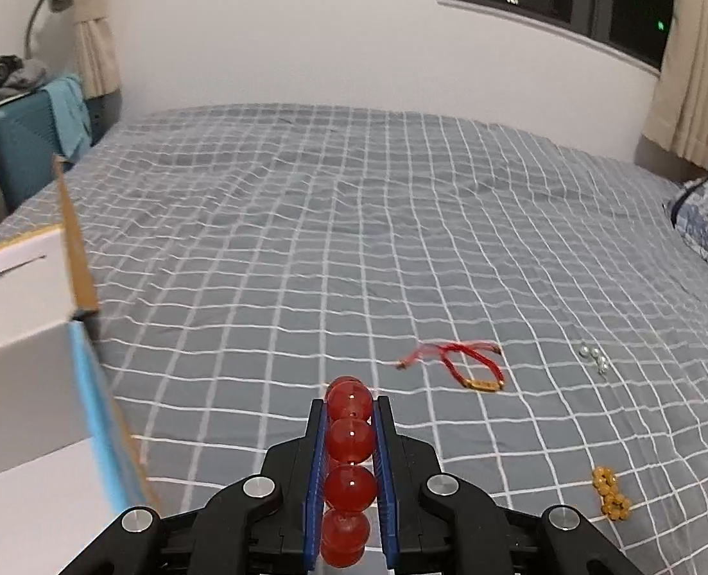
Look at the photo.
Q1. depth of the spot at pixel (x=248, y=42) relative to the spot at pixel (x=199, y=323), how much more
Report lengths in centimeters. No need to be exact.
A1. ~54 centimetres.

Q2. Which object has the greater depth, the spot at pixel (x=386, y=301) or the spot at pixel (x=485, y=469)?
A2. The spot at pixel (x=386, y=301).

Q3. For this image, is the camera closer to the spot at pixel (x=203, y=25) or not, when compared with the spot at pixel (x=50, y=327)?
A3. No.

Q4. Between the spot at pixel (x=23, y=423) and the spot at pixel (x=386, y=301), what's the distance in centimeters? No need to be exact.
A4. ~40 centimetres.

